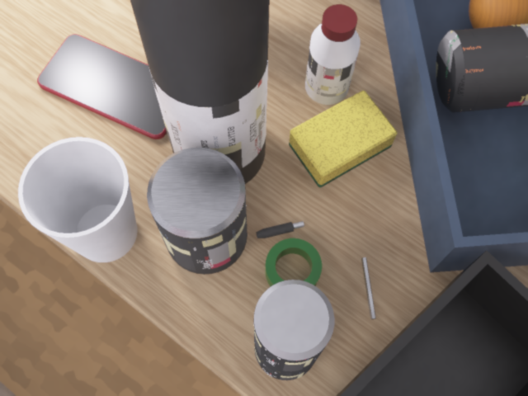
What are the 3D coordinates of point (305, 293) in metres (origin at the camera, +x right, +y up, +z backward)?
(0.028, -0.063, -0.411)

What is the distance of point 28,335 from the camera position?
126.8cm

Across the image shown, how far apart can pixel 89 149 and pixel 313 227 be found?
21.0 cm

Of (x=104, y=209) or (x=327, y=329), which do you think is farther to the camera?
(x=104, y=209)

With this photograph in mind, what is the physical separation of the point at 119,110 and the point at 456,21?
0.362 meters

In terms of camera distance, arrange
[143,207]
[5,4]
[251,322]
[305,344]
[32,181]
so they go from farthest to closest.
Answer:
1. [5,4]
2. [143,207]
3. [251,322]
4. [32,181]
5. [305,344]

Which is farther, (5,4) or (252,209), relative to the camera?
(5,4)

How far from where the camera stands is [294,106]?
618 millimetres

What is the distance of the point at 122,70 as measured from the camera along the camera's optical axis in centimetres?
62.2

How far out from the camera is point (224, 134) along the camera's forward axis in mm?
479

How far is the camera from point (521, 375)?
520 mm

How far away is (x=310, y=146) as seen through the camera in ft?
1.865

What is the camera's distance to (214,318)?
0.538 metres

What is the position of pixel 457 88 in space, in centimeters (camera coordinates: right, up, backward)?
(17.2, 9.7, -55.3)

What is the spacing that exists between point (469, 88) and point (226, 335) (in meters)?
0.303

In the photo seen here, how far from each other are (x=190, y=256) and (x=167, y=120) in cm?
11.0

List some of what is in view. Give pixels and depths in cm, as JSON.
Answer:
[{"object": "plug", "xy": [279, 229], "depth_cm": 56.0}, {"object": "bottle", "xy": [332, 55], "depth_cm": 54.7}]

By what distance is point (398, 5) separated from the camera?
59.5 cm
